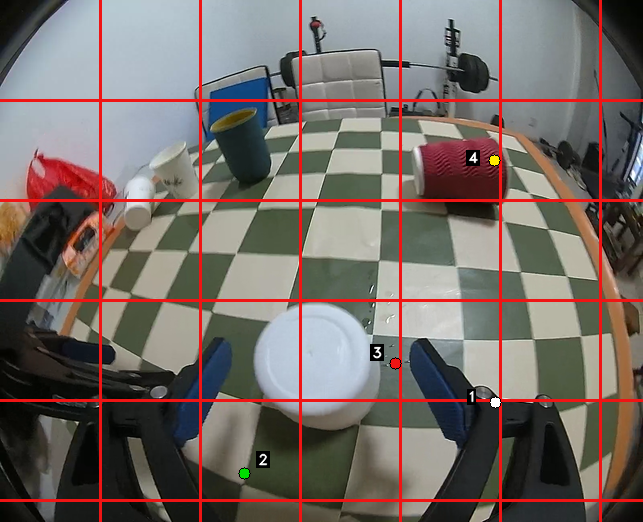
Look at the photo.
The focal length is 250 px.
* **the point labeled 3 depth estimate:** 20.3 cm
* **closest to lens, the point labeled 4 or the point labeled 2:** the point labeled 2
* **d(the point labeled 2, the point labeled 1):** 21.9 cm
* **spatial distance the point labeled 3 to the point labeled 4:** 24.8 cm
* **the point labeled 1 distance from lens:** 6.1 cm
